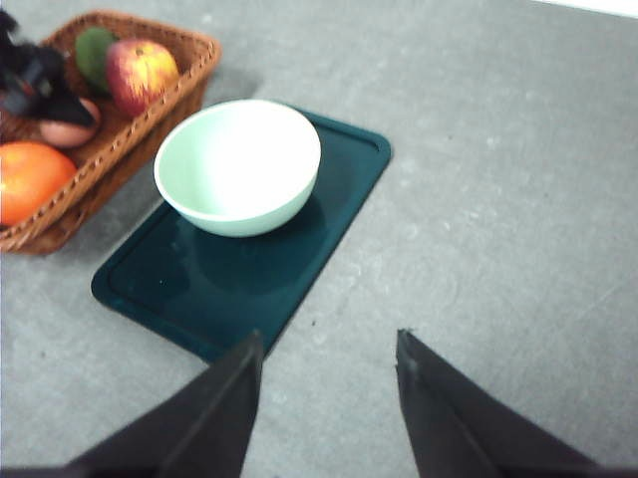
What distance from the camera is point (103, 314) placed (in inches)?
14.02

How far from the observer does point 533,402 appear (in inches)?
11.92

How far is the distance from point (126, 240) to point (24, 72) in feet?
0.480

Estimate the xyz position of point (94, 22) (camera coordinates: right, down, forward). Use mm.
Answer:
(-258, -239, 501)

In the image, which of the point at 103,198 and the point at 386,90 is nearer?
the point at 103,198

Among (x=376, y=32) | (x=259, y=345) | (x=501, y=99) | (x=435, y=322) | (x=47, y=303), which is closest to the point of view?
(x=259, y=345)

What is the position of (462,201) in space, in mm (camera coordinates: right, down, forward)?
(120, -32, 404)

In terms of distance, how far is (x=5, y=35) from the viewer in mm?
329

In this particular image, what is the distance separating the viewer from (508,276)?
0.358 metres

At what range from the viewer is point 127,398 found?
31.7 cm

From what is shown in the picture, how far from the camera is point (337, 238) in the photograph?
15.00 inches

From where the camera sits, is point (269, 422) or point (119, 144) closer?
point (269, 422)

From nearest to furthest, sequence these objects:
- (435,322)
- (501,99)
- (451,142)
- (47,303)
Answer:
1. (435,322)
2. (47,303)
3. (451,142)
4. (501,99)

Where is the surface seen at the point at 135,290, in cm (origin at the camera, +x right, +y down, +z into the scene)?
(-15.5, 4.2, 36.4)

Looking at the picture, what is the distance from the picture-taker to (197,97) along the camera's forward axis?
0.471 m

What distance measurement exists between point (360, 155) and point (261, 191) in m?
0.103

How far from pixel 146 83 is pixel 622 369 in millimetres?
456

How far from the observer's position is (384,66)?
0.525 m

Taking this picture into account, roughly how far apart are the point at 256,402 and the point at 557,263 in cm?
32.1

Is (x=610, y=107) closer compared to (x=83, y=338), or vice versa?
(x=83, y=338)

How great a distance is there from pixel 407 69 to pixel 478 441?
1.661 feet

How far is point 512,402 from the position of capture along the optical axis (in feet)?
0.995

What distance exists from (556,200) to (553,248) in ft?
0.173
